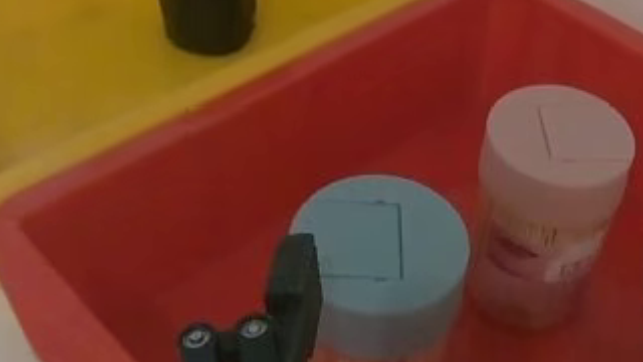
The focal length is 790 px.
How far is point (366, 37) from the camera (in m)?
0.292
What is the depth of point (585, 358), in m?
0.264
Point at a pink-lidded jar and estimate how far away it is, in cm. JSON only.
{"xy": [555, 163], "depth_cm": 22.8}
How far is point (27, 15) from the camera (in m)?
0.367
